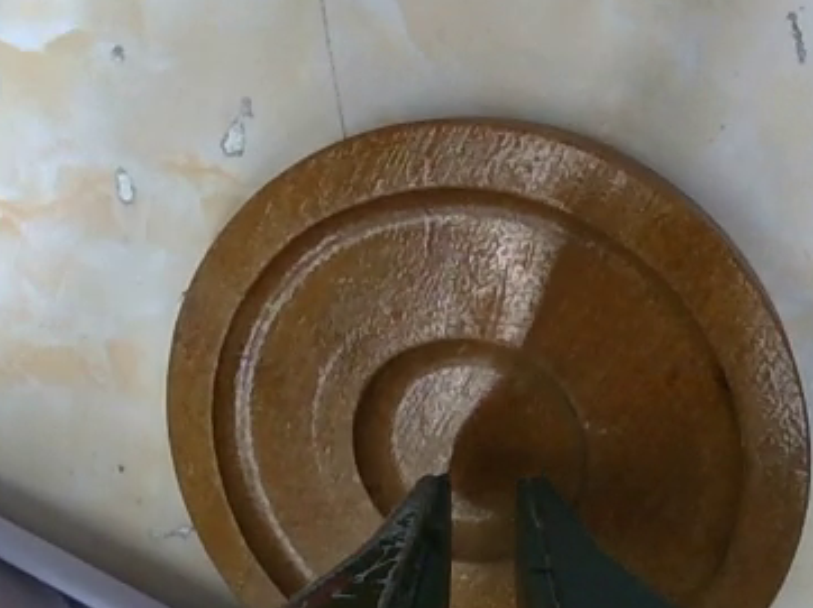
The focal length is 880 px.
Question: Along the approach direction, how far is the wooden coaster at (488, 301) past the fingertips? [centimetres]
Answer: Around 1.7 centimetres to go.

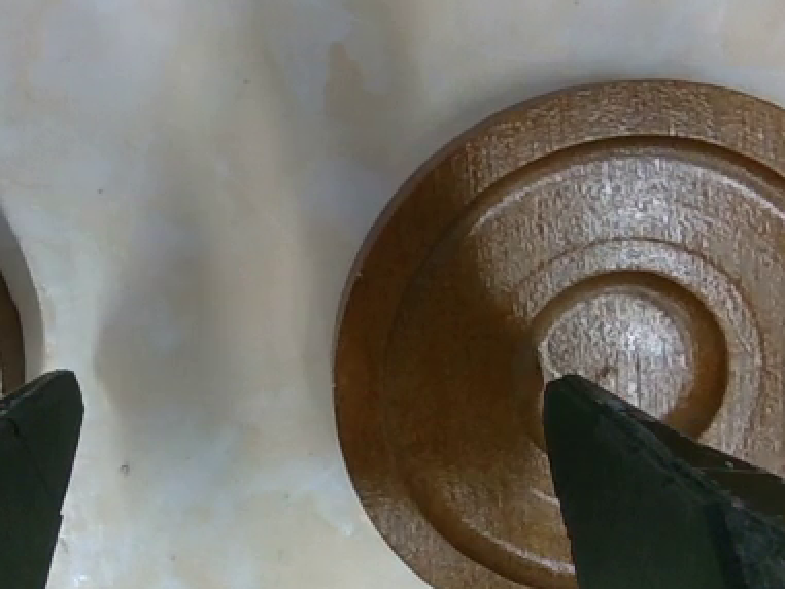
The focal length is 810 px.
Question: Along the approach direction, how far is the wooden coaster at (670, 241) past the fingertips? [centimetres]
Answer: Around 1.9 centimetres to go.

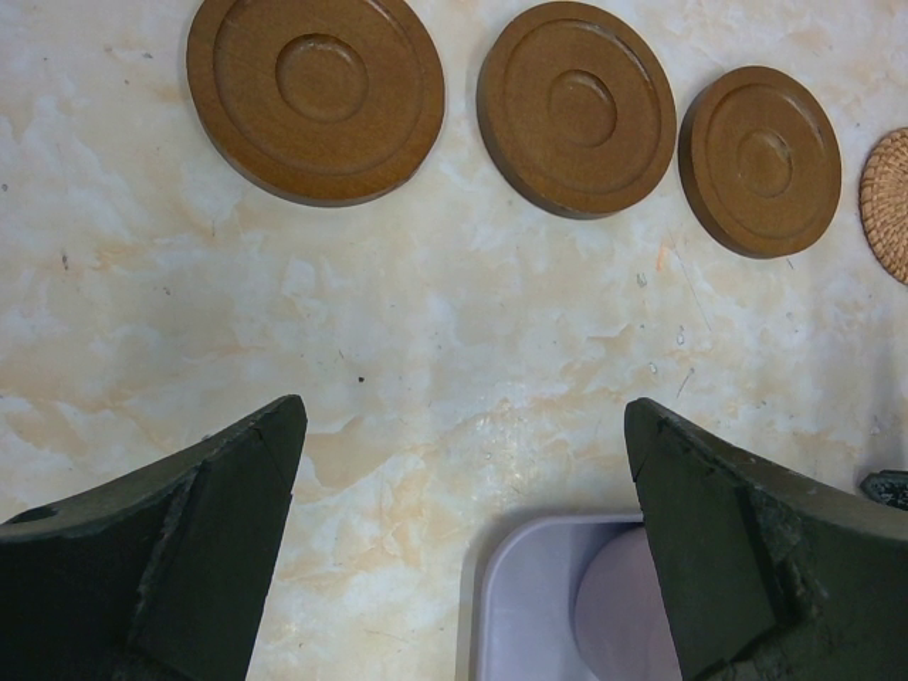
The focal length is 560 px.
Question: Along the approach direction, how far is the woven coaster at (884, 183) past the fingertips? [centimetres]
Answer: Around 22.0 centimetres to go.

